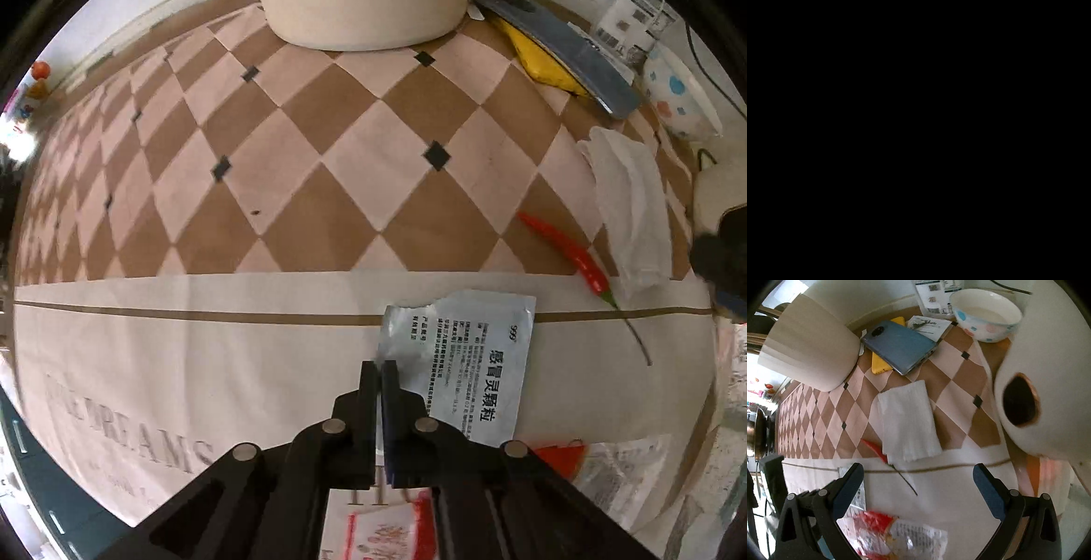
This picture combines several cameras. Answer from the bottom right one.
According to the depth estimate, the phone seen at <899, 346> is 18.8 cm from the camera.
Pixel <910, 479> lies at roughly 17.4 cm from the camera.
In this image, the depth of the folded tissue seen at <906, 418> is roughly 17.6 cm.
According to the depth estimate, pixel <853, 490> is 8.2 cm from the camera.
